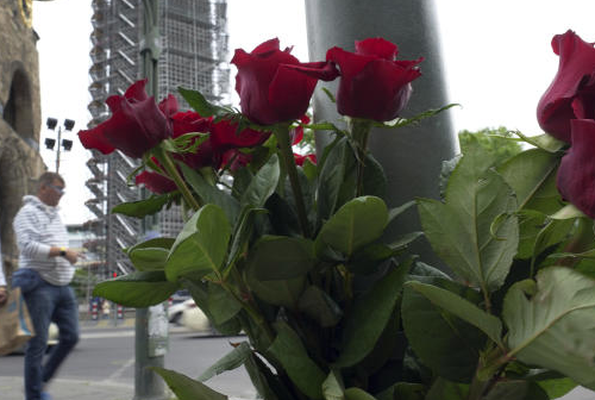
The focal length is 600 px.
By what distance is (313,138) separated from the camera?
1.11 meters

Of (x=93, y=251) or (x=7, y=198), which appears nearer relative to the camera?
(x=7, y=198)

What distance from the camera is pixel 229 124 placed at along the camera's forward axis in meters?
0.88

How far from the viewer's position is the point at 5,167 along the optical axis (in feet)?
108

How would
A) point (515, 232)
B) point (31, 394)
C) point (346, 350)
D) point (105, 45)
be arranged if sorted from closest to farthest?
point (515, 232), point (346, 350), point (31, 394), point (105, 45)

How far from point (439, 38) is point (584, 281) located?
682mm

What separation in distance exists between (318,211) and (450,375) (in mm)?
275

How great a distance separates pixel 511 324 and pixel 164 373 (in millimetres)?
447

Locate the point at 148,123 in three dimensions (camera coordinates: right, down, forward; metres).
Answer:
(-0.21, -0.11, 0.81)

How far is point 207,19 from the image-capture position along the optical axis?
69.3 metres

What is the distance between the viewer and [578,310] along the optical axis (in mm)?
528

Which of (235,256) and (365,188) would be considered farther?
(365,188)

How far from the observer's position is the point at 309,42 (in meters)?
1.18

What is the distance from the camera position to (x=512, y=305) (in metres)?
0.59

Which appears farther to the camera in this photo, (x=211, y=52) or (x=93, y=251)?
(x=211, y=52)

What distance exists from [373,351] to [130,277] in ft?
1.08

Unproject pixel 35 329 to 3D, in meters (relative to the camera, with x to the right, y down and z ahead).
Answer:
(-1.88, 0.93, 4.25)

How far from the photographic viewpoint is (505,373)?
2.38ft

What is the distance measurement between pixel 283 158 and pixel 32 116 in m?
40.9

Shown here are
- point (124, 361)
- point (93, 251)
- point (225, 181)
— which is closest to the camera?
point (225, 181)

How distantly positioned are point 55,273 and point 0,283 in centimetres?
39

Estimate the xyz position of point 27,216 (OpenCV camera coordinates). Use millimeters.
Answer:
(-2017, 129, 4339)

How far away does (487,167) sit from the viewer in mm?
688
